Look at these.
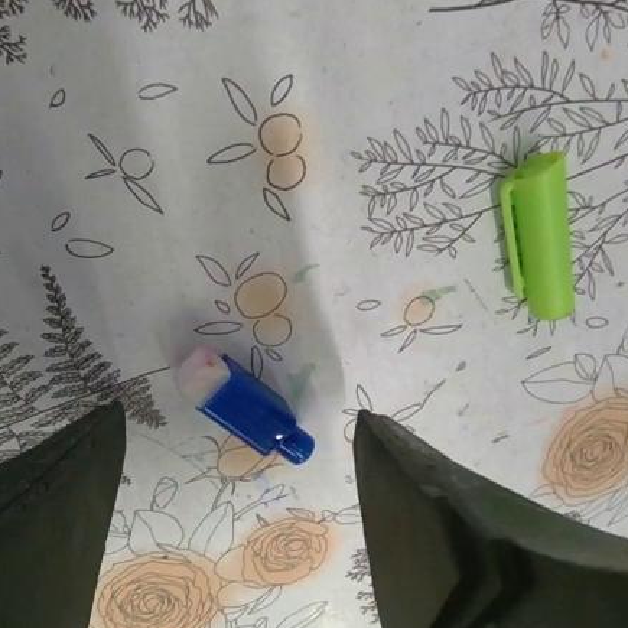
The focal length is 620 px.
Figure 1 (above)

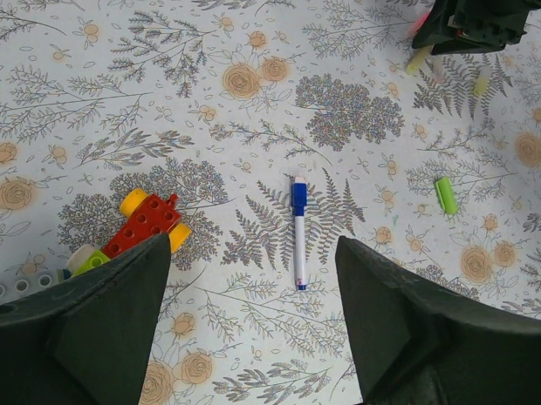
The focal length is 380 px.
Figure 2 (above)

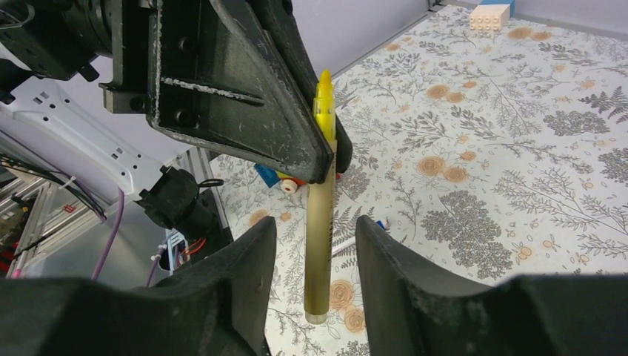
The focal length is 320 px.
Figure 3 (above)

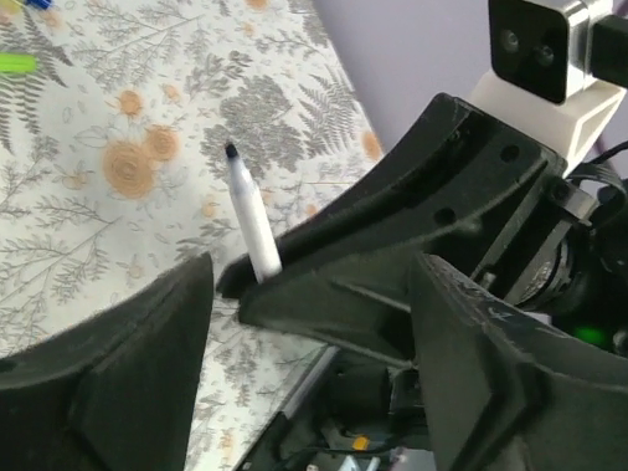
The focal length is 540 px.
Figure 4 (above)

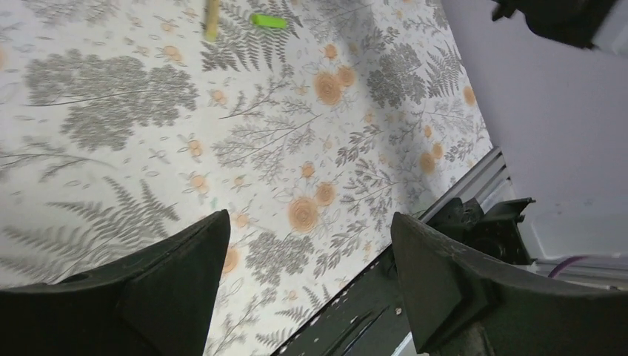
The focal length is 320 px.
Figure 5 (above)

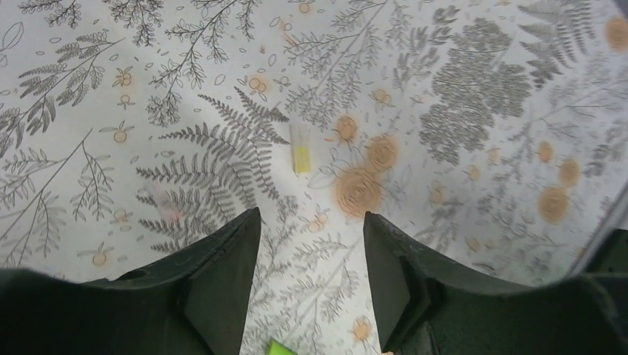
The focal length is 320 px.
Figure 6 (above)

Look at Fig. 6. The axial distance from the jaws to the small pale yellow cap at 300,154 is ten centimetres.
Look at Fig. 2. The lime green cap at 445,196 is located thirty-four centimetres from the end effector's fingertips.
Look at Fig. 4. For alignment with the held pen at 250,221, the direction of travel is left.
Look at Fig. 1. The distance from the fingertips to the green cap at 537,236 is nine centimetres.
